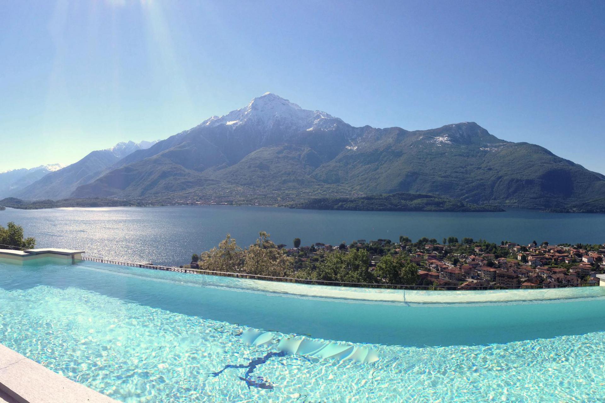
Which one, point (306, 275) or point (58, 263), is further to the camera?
point (306, 275)

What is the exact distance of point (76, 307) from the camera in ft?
25.2

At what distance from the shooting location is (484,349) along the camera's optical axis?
6062 mm

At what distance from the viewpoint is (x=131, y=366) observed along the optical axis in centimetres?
511

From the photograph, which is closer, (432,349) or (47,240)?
(432,349)

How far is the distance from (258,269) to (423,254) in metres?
34.2

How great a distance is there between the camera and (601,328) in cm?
710

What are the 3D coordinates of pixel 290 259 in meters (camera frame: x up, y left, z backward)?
(-2.95, 0.58, -16.67)

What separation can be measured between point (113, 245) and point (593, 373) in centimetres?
5449

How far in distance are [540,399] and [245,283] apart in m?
6.67

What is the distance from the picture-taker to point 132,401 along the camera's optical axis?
169 inches

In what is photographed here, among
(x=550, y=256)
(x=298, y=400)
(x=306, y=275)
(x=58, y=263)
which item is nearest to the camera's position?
(x=298, y=400)

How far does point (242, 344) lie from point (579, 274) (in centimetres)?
3124

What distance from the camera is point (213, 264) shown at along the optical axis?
50.2 feet

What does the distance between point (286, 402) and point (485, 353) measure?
3819 mm

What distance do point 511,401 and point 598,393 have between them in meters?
1.39

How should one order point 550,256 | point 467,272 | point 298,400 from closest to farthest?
point 298,400
point 467,272
point 550,256

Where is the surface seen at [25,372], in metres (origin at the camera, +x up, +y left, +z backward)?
(-1.75, 2.84, -3.37)

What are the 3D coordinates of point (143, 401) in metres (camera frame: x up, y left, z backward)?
(-2.62, 2.08, -4.30)

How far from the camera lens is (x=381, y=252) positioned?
45875 millimetres

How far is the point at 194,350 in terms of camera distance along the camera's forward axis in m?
5.74

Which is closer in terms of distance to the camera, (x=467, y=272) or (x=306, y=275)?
(x=306, y=275)

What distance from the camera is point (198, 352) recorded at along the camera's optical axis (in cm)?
569
